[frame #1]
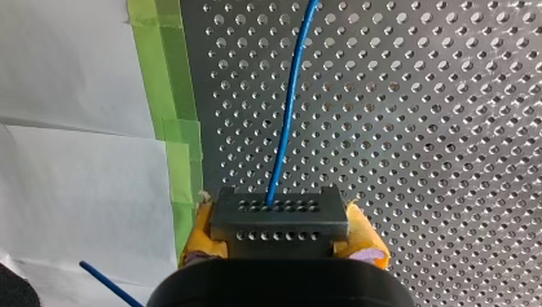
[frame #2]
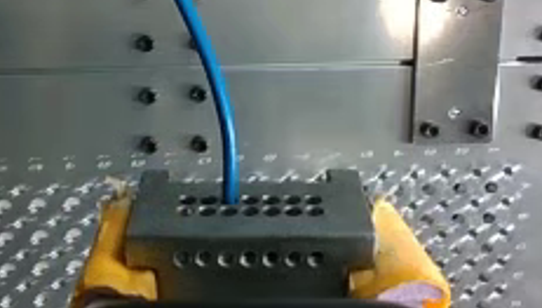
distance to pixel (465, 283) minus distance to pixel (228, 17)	6 centimeters
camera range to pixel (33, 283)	43 centimeters
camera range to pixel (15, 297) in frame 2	43 centimeters
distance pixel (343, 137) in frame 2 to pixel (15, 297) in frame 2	22 centimeters
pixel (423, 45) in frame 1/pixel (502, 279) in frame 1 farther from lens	pixel (502, 279) in frame 1
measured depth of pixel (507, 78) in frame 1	34 centimeters
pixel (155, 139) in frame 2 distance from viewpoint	42 centimeters
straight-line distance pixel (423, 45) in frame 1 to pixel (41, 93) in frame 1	39 centimeters
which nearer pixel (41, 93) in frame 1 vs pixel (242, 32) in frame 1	pixel (242, 32) in frame 1
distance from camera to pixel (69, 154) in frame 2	41 centimeters
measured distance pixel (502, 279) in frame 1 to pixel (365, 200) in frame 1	19 centimeters
